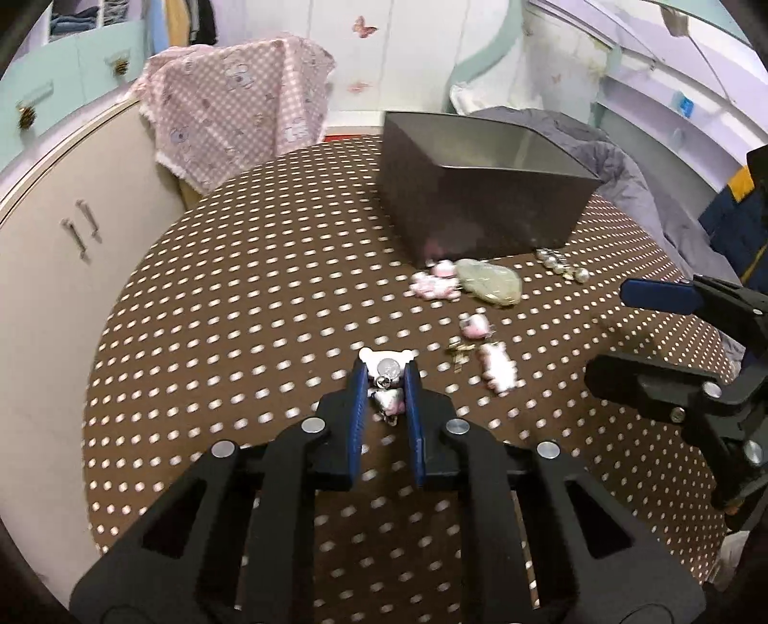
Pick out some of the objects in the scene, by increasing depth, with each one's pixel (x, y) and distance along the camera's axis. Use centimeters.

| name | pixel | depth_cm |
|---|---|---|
| dark brown box | [450, 186] | 13.4 |
| pale green stone | [493, 284] | 16.4 |
| pearl hair clip | [554, 261] | 18.7 |
| pink checkered cloth | [215, 115] | 65.8 |

